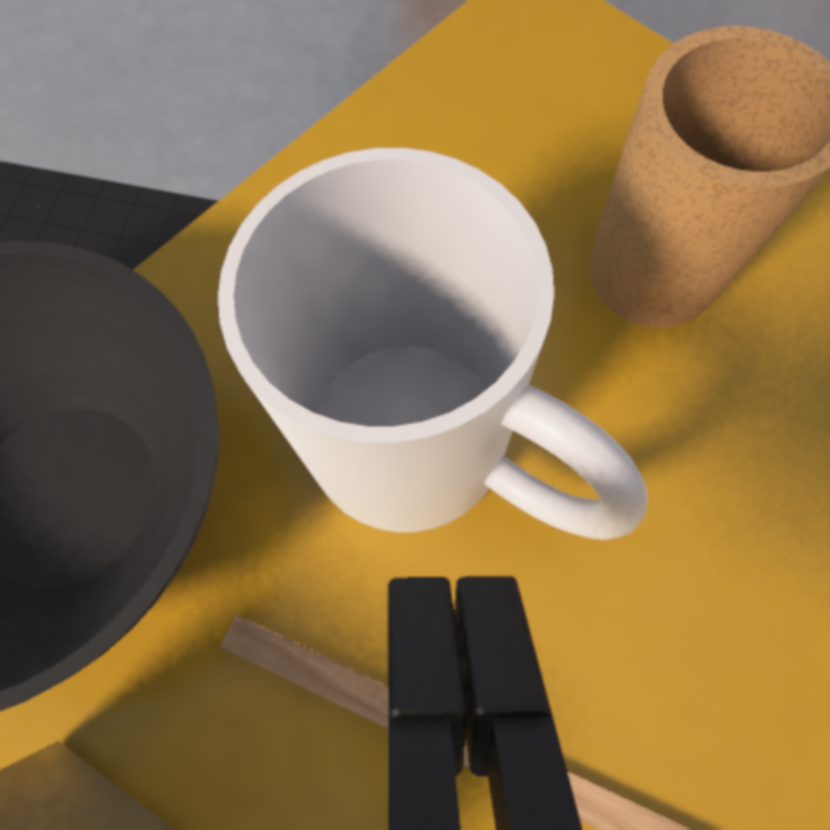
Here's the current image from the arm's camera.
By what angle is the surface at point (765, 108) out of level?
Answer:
89°.
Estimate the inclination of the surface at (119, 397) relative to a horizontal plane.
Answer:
46°.
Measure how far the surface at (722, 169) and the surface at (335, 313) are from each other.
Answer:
4.2 in.
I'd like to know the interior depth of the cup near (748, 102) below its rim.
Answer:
2.9 in.
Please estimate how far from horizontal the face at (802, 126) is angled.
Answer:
89°.
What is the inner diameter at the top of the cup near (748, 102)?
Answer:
1.7 in.
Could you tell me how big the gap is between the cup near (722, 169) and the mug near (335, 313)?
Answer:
1.9 in.
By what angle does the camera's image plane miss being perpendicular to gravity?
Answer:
20°.
